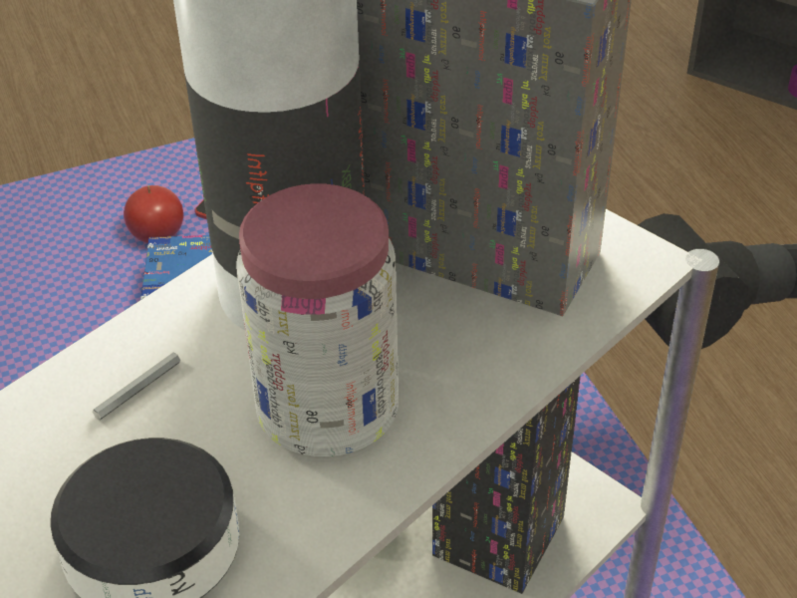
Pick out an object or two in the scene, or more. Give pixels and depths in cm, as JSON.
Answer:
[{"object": "can", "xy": [145, 521], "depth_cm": 59.0}, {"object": "jar", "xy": [320, 318], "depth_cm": 58.7}]

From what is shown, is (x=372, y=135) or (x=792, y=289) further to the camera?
(x=792, y=289)

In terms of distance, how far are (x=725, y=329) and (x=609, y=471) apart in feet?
0.61

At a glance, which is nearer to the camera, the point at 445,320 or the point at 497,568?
the point at 445,320

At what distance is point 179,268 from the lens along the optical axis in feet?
4.62

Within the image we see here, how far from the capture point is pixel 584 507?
0.93 m

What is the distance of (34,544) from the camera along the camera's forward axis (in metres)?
0.62

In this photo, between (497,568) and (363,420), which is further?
(497,568)

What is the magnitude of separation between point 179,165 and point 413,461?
3.452 ft

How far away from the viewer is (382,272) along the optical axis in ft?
1.97

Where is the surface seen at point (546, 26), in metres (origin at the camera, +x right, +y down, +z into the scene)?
(0.071, -0.130, 0.615)

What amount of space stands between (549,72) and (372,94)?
0.11 meters

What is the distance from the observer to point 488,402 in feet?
2.25

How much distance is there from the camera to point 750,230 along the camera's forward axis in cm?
268.9

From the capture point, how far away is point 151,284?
4.558 feet

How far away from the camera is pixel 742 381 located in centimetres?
237.8

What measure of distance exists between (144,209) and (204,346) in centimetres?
79.5

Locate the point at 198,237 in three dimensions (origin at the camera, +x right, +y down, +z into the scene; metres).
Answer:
(-0.224, -0.069, 1.445)
